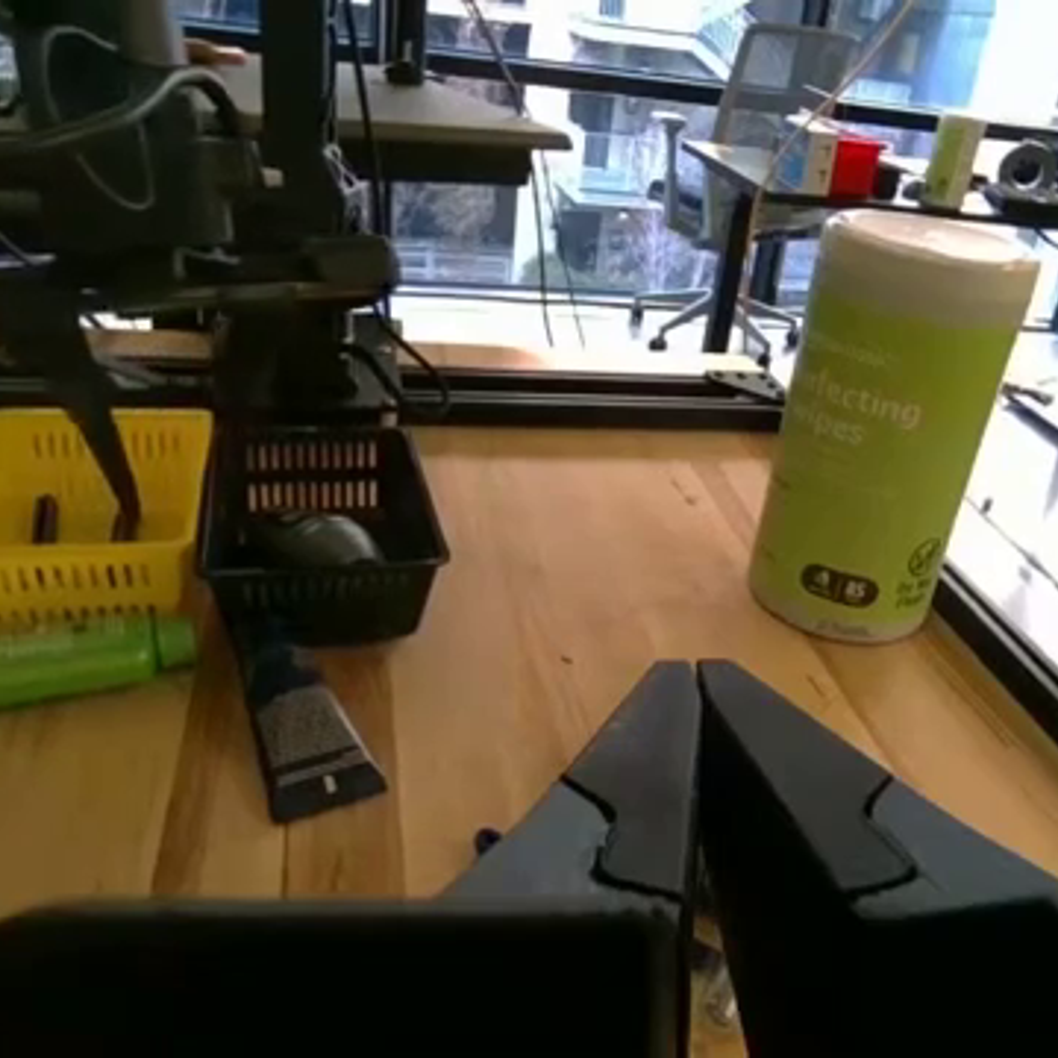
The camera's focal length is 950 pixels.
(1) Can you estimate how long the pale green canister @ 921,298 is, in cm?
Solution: 21.7 cm.
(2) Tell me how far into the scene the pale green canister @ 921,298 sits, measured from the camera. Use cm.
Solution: 43.1 cm.
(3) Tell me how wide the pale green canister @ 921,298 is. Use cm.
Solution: 9.6 cm.
